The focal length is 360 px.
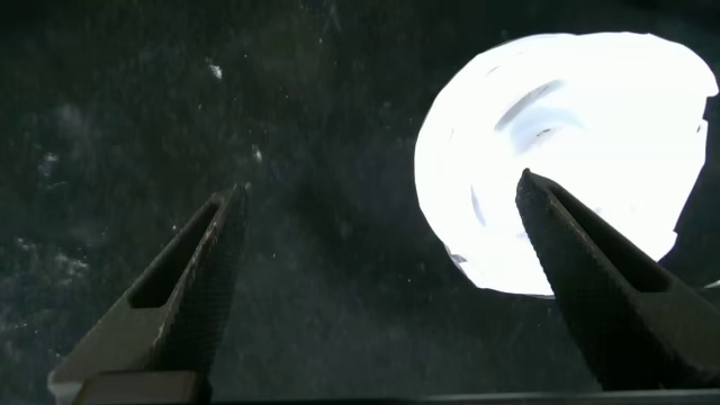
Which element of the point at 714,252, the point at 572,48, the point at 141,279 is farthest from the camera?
the point at 714,252

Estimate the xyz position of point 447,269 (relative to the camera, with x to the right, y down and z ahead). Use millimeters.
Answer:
(46, 34, 178)

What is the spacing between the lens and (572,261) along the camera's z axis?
9.3cm

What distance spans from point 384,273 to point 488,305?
0.058 m

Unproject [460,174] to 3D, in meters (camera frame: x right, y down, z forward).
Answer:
(0.040, -0.010, 0.135)

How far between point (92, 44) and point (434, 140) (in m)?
0.138

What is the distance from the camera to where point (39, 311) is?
0.178 m

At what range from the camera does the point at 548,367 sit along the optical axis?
0.199 metres

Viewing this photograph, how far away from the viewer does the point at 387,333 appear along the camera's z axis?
18.9cm

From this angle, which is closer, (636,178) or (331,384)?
(636,178)

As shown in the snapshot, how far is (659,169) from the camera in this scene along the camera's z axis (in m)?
0.132

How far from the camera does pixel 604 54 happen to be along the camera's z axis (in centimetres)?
11.5

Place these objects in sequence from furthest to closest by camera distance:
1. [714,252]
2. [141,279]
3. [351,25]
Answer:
[714,252] → [351,25] → [141,279]

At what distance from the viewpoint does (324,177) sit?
16.1 cm

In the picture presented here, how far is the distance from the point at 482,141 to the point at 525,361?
136 mm

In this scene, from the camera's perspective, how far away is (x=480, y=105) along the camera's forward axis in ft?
0.416

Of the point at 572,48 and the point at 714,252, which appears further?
the point at 714,252

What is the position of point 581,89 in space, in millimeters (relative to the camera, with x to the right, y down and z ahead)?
(78, -38, 123)

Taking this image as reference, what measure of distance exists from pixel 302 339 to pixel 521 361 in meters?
0.120

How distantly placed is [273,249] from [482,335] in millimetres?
118

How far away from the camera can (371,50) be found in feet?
0.477

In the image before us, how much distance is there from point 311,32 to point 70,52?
95mm

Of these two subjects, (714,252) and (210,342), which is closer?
(210,342)
